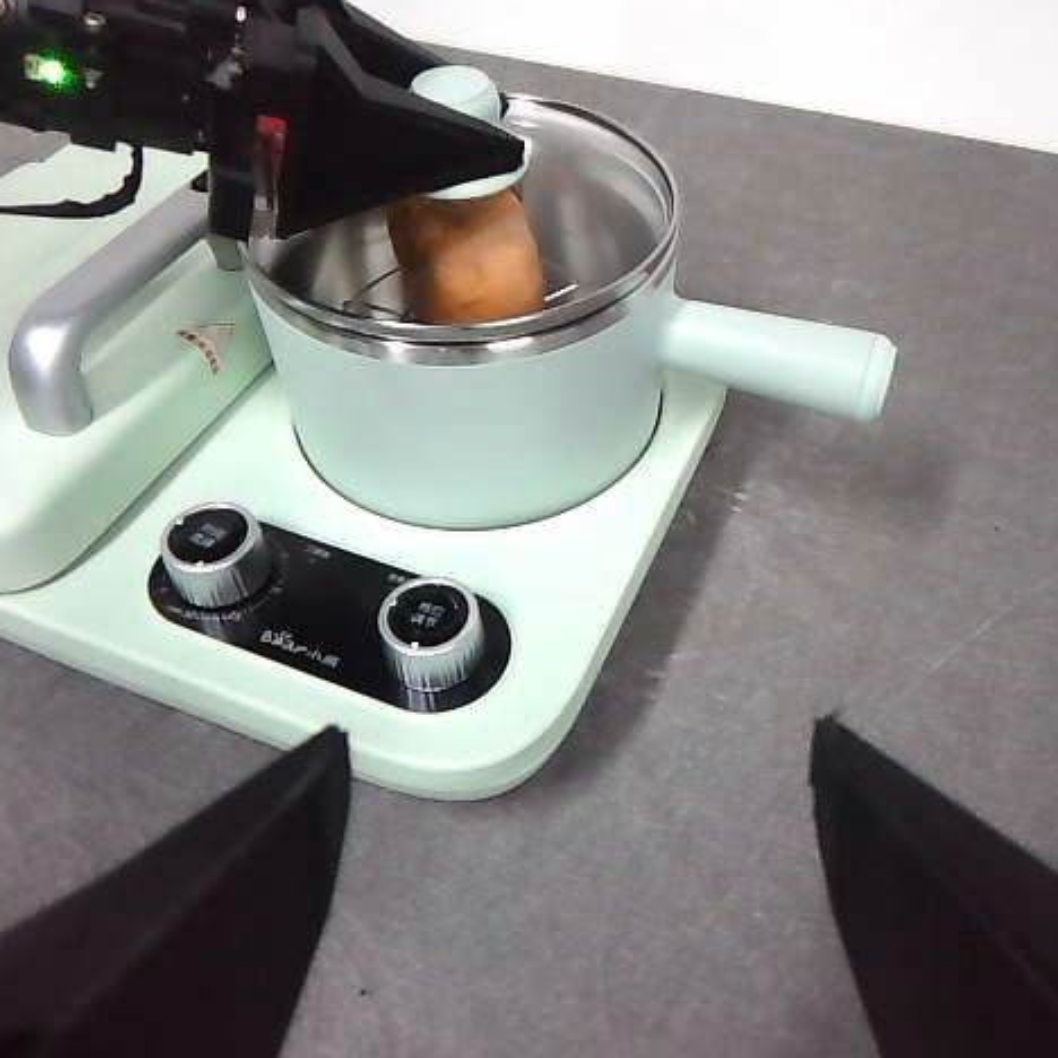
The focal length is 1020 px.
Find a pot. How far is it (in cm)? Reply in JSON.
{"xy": [498, 423], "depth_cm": 34.3}
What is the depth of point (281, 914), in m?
0.10
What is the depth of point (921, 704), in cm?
39.4
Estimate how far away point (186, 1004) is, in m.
0.08
